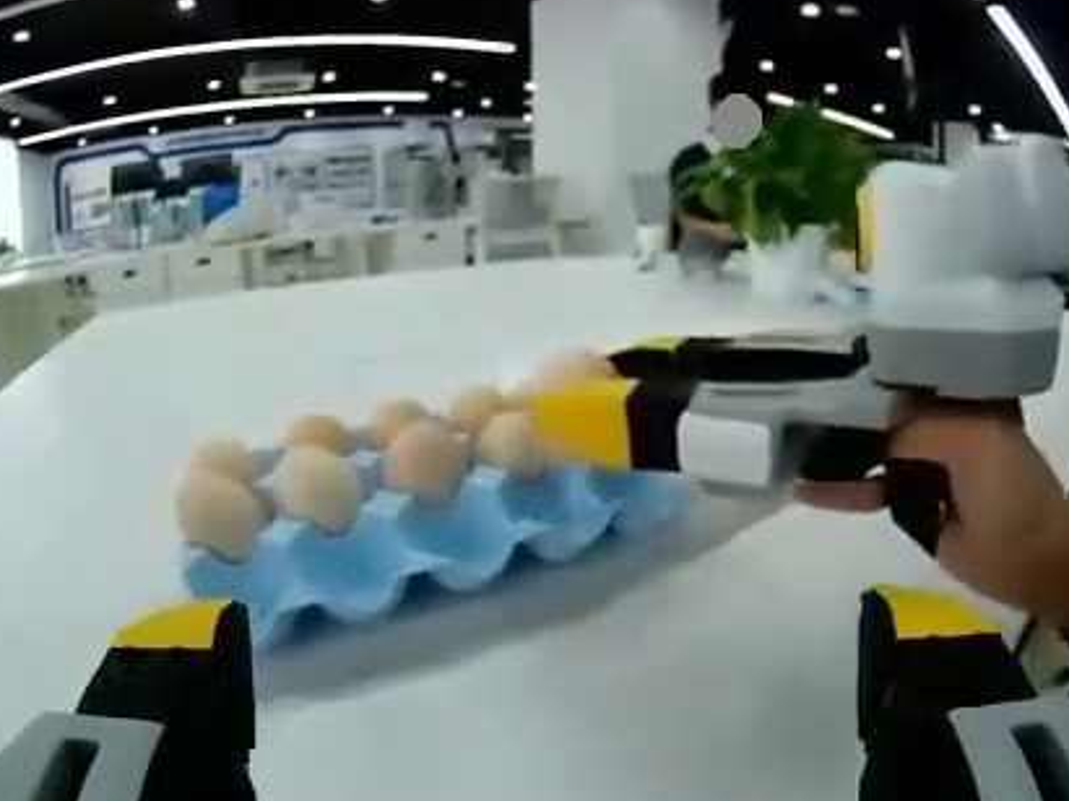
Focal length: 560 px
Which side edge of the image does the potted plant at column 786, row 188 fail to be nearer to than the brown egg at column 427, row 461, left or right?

left

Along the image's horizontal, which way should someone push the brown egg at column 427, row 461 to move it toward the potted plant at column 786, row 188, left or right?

right

